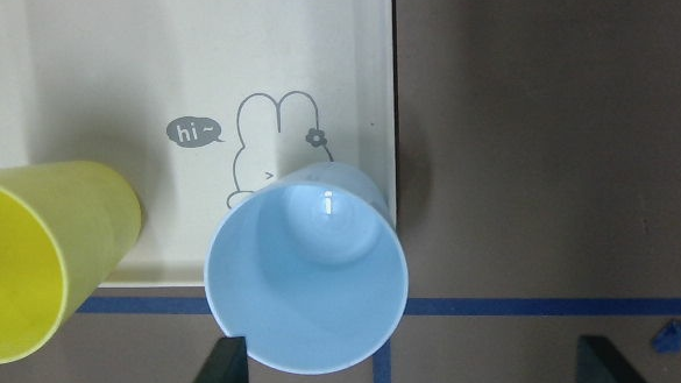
Horizontally, the yellow cup seen at column 47, row 257 is offset from the gripper to the left.
Horizontally, the light blue cup seen at column 305, row 269 is offset from the gripper to the left.
Along where the gripper points, the separation between its tips and the yellow cup seen at column 47, row 257 is 107 mm.
